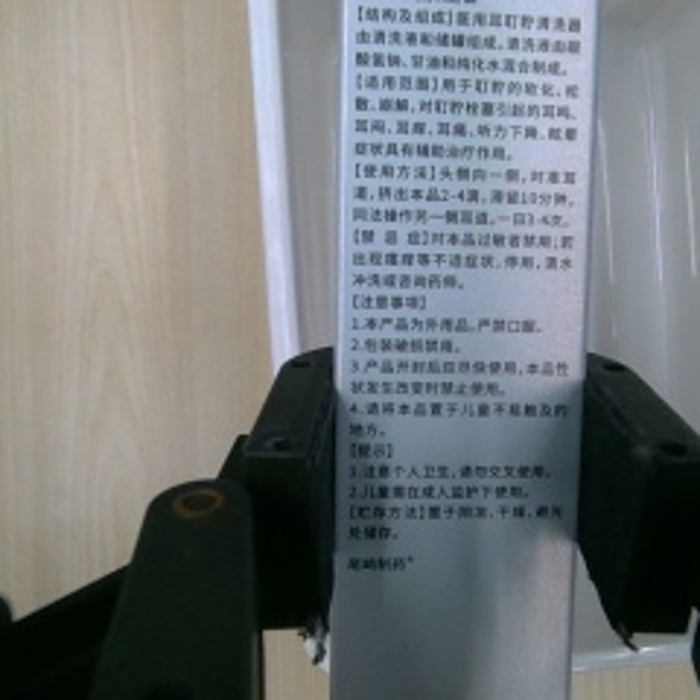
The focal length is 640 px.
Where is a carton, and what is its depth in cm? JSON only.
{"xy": [465, 220], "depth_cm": 8.8}
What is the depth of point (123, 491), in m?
0.289
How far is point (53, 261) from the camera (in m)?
0.282
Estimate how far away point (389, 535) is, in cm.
9.0
